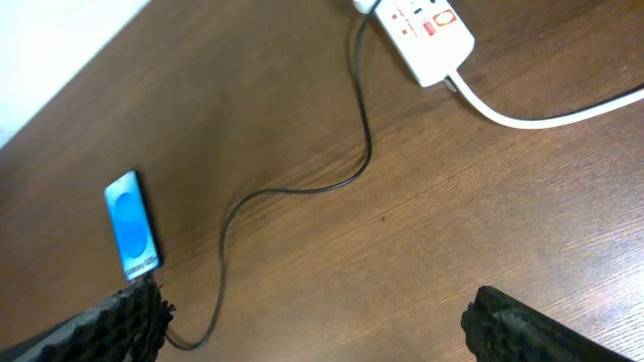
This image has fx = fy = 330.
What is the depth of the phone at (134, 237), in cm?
52.2
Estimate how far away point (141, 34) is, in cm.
54.1
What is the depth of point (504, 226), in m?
0.317
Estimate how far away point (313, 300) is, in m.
0.381
